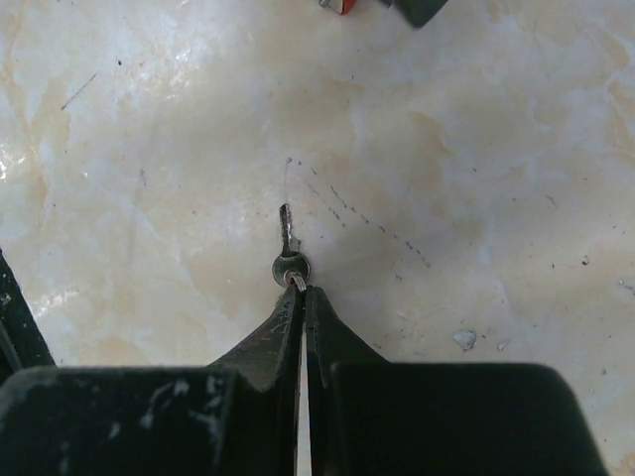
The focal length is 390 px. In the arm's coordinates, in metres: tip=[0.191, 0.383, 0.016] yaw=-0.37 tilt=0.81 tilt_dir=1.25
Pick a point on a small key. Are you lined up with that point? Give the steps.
Small key: pixel (292, 270)
Where the gripper would land if lowered vertically: (308, 291)
Error right in the picture ≈ -0.007 m
Error up in the picture ≈ 0.009 m
Picture right, in the arm's axes = (cos(yaw), sin(yaw)) = (cos(-0.37), sin(-0.37)) = (0.932, -0.362)
Picture up, in the arm's axes = (-sin(yaw), cos(yaw)) = (0.362, 0.932)
Move = error right × picture right + error up × picture up = -0.007 × (0.932, -0.362) + 0.009 × (0.362, 0.932) = (-0.003, 0.011) m
New position = tip + move = (0.191, 0.383) + (-0.003, 0.011) = (0.188, 0.394) m
Length of the move = √((-0.003)² + 0.011²) = 0.011 m
Lined up (within 0.02 m)? 0.011 < 0.02, so yes
